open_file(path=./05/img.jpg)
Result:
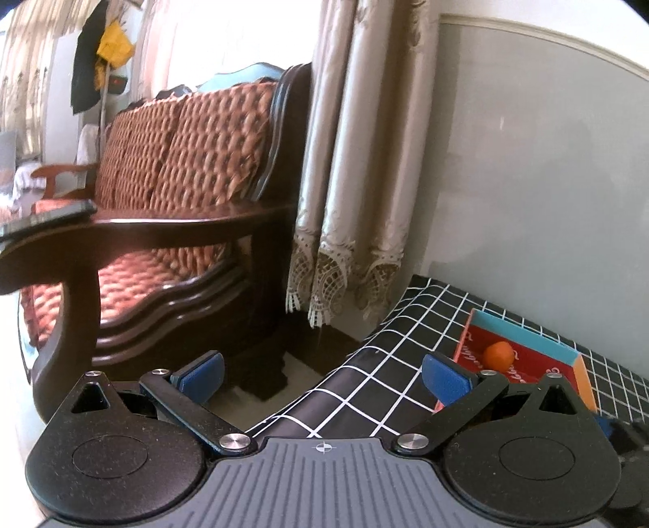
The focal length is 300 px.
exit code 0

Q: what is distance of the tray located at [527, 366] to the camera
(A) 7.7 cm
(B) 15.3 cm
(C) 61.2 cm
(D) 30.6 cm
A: (D) 30.6 cm
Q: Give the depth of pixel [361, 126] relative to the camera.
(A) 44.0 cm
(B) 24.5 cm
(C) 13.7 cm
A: (A) 44.0 cm
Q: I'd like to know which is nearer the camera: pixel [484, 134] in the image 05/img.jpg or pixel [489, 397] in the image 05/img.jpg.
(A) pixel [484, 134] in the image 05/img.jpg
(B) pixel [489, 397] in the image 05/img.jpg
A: (B) pixel [489, 397] in the image 05/img.jpg
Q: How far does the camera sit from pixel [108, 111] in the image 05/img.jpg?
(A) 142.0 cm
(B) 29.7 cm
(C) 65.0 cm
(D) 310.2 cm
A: (A) 142.0 cm
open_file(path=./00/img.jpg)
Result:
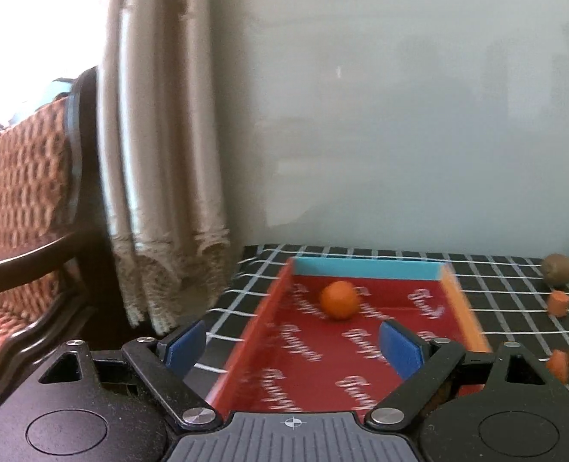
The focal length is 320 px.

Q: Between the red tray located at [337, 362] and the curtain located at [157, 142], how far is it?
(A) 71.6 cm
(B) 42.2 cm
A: (B) 42.2 cm
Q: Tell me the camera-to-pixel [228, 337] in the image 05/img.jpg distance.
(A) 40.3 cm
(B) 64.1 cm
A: (B) 64.1 cm
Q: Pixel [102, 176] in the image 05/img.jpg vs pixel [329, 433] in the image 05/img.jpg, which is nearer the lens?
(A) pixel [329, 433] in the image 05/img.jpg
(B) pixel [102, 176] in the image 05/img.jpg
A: (A) pixel [329, 433] in the image 05/img.jpg
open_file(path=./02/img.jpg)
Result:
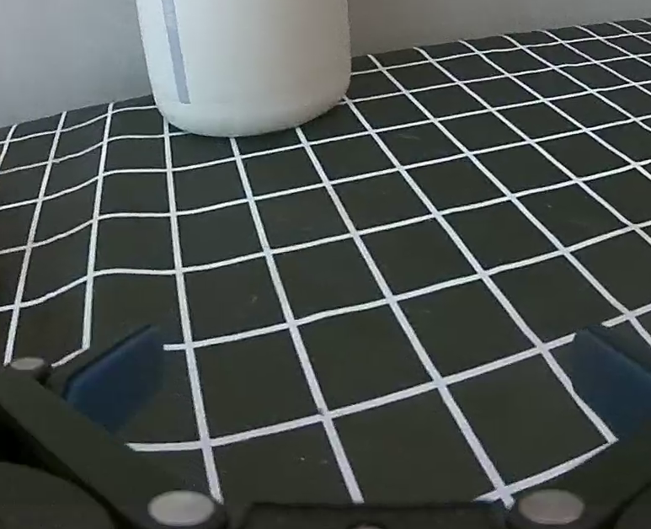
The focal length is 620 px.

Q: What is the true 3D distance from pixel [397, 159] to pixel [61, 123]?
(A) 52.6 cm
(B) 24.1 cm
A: (B) 24.1 cm
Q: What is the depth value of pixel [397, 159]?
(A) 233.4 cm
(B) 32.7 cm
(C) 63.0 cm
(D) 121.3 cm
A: (B) 32.7 cm
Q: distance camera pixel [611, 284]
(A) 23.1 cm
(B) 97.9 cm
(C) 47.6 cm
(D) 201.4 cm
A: (A) 23.1 cm
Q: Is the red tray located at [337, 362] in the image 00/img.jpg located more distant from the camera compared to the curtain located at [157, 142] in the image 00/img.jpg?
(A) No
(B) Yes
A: (A) No
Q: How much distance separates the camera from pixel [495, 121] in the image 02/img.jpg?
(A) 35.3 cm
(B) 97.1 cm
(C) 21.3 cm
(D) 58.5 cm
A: (A) 35.3 cm
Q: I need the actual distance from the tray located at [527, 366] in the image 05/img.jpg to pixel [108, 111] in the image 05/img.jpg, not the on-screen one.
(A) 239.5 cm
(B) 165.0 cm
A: (A) 239.5 cm
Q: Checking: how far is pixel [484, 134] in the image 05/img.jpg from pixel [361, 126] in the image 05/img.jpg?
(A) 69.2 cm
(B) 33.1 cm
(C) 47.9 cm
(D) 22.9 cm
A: (D) 22.9 cm
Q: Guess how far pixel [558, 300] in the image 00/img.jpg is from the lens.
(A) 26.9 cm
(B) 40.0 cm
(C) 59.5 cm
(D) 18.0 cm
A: (A) 26.9 cm
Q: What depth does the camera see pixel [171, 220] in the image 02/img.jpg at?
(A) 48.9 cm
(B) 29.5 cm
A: (B) 29.5 cm
